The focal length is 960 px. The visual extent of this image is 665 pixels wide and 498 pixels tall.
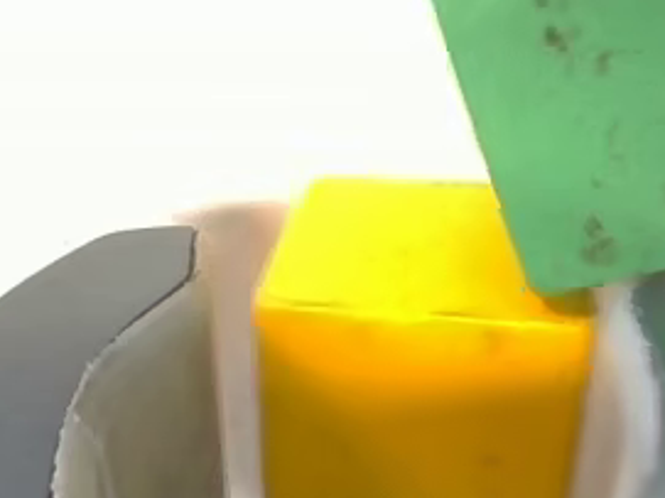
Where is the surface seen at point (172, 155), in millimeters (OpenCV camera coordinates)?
(-26, -15, 154)

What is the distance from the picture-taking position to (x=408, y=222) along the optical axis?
0.419 feet

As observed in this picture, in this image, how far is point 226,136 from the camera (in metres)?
0.15

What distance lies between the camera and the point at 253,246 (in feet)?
0.52

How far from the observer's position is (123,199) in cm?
15.8

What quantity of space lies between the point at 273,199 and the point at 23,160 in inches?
1.69

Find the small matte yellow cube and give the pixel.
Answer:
(418, 388)

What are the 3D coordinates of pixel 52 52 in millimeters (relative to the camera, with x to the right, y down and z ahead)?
(-44, -31, 148)

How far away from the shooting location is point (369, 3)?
139mm

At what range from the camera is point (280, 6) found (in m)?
0.14

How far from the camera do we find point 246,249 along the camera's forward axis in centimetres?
15.9

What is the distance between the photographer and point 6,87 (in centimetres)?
15.2
